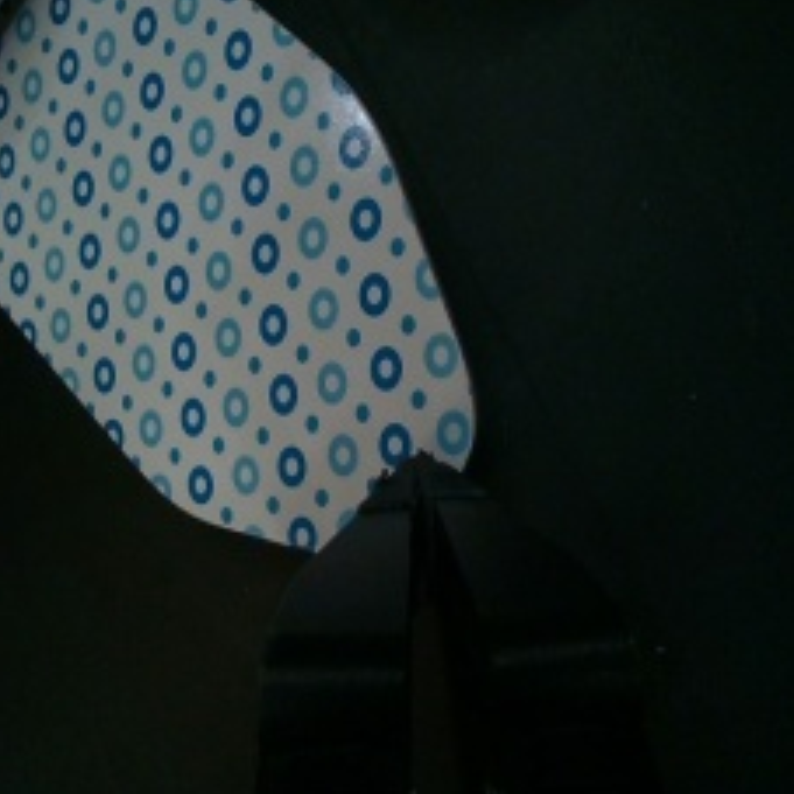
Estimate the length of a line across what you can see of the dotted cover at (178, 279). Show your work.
True size ~ 12.3 cm
Edges: (61, 377), (370, 120)
Size in the image = sqrt((370 - 61)**2 + (377 - 120)**2) = 402 px
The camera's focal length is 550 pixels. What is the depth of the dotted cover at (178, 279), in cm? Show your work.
Depth = focal length * true size / size in the image = 550 * 12.3 / 402 = 16.8 cm
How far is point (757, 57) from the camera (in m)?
0.129
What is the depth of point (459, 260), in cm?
14.9
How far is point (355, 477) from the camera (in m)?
0.153
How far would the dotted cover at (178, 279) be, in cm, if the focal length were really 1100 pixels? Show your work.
Depth = focal length * true size / size in the image = 1100 * 12.3 / 402 = 33.7 cm
